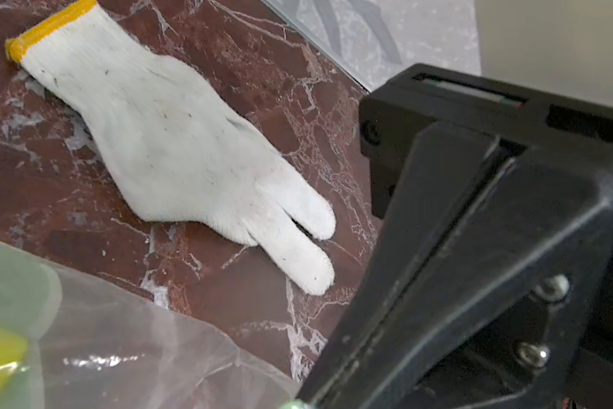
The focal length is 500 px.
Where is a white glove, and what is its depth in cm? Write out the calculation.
Pixel: (194, 167)
Edges: (45, 21), (318, 293)
Apparent span = sqrt((318 - 45)^2 + (293 - 21)^2) = 385 px
Real span: about 21.0 cm
Distance from the camera = focal length * real span / apparent span = 500 * 21.0 / 385 = 27.3 cm
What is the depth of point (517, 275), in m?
0.098
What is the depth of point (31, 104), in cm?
25.3
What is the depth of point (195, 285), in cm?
26.3
